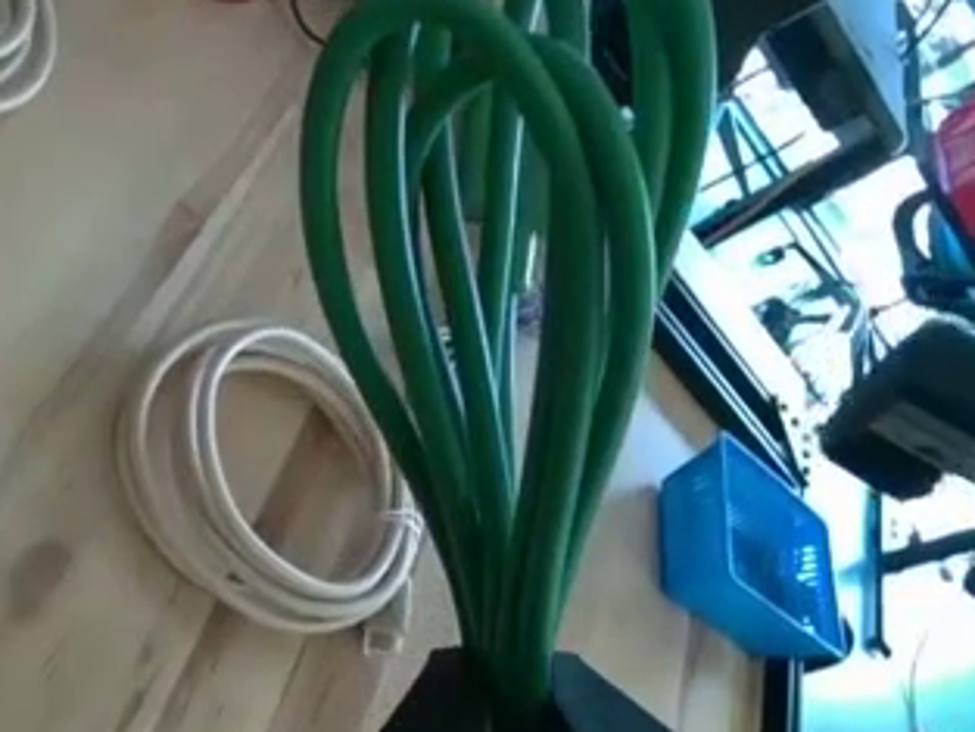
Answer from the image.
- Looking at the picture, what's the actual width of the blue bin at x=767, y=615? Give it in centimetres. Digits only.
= 17.2
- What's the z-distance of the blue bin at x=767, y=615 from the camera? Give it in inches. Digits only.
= 26.2
